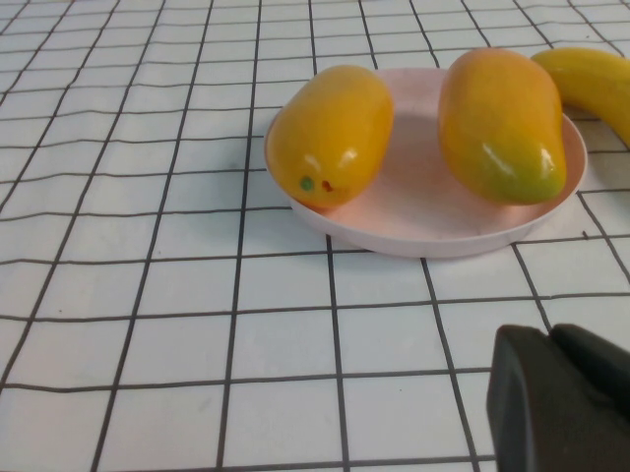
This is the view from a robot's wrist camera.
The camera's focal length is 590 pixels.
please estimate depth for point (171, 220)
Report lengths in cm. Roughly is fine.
Around 34 cm

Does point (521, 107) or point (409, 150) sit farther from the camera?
Point (409, 150)

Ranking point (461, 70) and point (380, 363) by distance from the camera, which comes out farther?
Point (461, 70)

